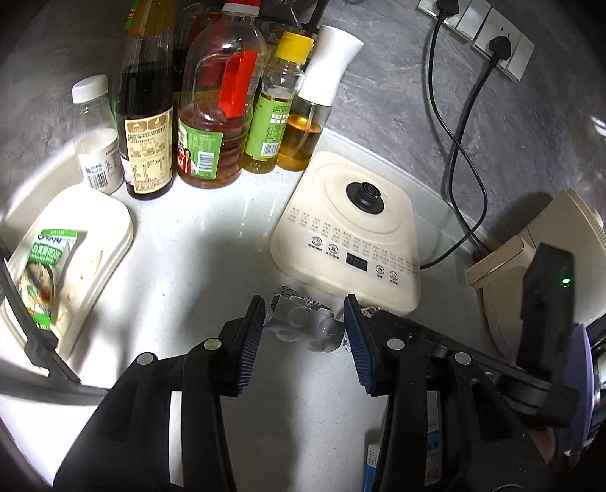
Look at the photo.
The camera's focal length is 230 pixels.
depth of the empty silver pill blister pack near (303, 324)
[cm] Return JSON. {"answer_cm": 12.2}
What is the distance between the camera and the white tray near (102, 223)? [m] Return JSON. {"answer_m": 0.160}
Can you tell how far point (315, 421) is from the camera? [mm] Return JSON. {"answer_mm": 147}
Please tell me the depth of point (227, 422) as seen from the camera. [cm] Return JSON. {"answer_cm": 12.7}
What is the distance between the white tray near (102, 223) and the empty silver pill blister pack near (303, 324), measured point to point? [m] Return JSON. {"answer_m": 0.204}
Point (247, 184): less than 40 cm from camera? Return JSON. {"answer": true}
